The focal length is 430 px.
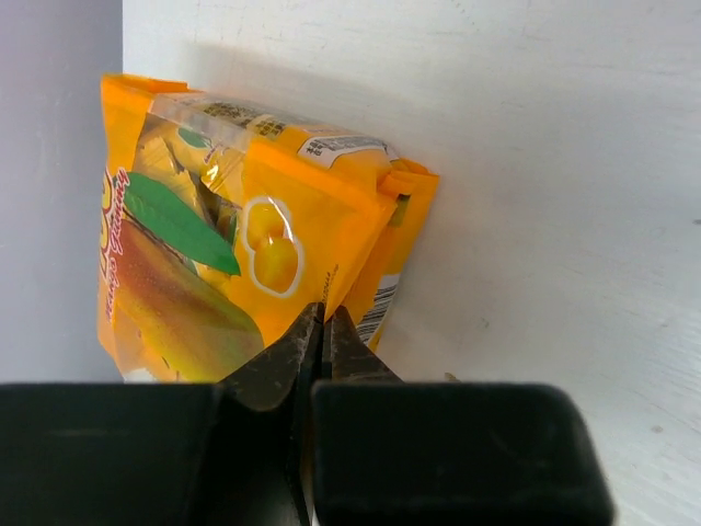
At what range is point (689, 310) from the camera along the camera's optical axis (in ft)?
0.420

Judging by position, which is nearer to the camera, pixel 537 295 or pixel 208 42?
pixel 537 295

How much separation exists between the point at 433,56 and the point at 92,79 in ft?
0.832

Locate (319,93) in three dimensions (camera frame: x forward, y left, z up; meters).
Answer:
(0.187, 0.010, 0.076)

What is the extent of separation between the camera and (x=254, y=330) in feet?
0.532

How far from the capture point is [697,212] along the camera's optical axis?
0.122m

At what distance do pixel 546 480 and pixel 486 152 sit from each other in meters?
0.140

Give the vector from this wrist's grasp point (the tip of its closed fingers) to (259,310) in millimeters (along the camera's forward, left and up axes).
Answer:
(11, 26, 1)

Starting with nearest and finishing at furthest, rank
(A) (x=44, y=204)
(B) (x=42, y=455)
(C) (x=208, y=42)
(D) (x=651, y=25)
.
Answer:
(B) (x=42, y=455), (D) (x=651, y=25), (C) (x=208, y=42), (A) (x=44, y=204)

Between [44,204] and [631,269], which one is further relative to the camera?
[44,204]

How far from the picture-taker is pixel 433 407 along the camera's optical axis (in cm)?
3.3

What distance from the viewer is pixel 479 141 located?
15.3cm

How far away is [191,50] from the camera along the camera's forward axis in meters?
0.228

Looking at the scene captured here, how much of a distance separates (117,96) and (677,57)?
0.209 m

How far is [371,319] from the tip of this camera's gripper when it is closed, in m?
0.025

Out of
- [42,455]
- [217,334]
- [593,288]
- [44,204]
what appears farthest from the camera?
[44,204]

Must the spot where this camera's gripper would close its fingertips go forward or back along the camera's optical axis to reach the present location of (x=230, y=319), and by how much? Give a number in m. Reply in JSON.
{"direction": "forward", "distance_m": 0.020}

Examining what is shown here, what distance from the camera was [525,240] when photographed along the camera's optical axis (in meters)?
0.151

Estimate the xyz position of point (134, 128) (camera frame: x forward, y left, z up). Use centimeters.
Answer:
(18.7, 9.1, 6.1)

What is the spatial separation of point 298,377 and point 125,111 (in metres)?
0.164

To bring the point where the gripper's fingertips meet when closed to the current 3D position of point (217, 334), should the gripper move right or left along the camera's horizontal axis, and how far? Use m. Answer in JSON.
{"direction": "left", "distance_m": 0.045}

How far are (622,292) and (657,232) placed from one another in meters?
0.021

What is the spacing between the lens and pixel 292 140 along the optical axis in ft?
0.482

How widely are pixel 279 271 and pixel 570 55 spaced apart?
4.56 inches

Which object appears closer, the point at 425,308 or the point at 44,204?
the point at 425,308

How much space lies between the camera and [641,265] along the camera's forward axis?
13.3cm

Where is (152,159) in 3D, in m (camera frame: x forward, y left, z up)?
(0.182, 0.080, 0.046)
